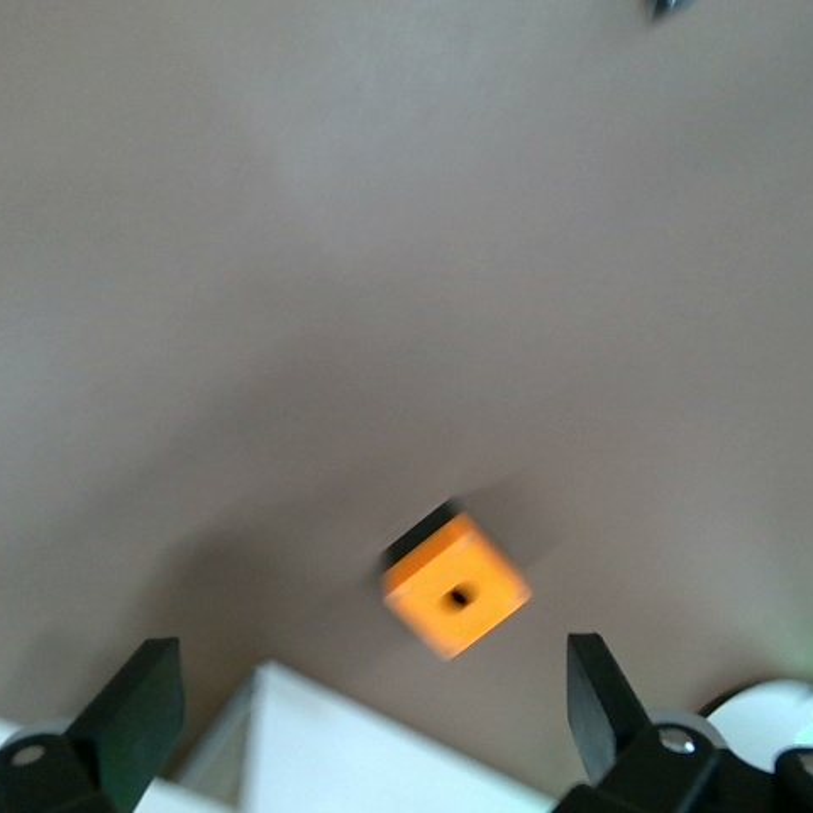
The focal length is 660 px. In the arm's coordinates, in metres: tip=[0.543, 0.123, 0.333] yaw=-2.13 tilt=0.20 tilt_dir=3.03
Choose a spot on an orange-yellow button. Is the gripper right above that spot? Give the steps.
Orange-yellow button: pixel (453, 585)
Where the gripper would land: (356, 356)
Offset right in the picture: about 0.064 m
Offset up in the picture: about -0.162 m
Picture right, in the arm's axes = (cos(yaw), sin(yaw)) = (cos(-2.13), sin(-2.13)) = (-0.531, -0.848)
Picture up, in the arm's axes = (-sin(yaw), cos(yaw)) = (0.848, -0.531)
Move = offset right * picture right + offset up * picture up = 0.064 * (-0.531, -0.848) + (-0.162) * (0.848, -0.531) = (-0.171, 0.032) m
Target = tip + move = (0.543, 0.123) + (-0.171, 0.032) = (0.372, 0.155) m
Distance to move = sqrt((-0.171)^2 + 0.032^2) = 0.174 m
Lined up (within 0.02 m)? 0.174 >= 0.02, so no
